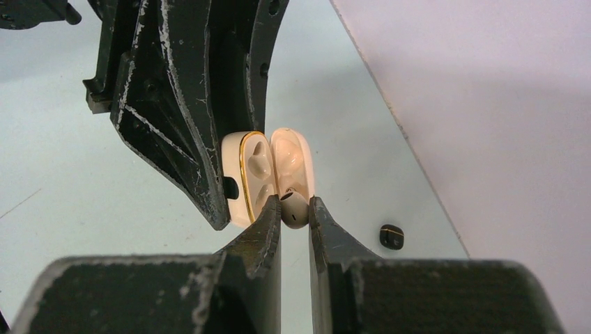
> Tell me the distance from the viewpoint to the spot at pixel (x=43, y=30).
Its depth is about 38.1 cm.
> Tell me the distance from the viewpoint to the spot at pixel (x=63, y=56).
Its depth is about 38.4 cm.
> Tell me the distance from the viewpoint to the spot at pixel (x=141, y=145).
Its depth is about 16.5 cm.
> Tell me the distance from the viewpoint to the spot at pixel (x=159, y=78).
Its depth is about 14.9 cm.
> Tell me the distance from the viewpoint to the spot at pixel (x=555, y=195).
Its depth is about 53.8 cm.
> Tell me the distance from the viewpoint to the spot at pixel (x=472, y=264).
Its depth is about 3.4 cm.
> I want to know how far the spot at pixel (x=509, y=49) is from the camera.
Close to 50.5 cm.
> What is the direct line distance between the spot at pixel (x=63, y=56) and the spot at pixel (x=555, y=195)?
roughly 81.0 cm
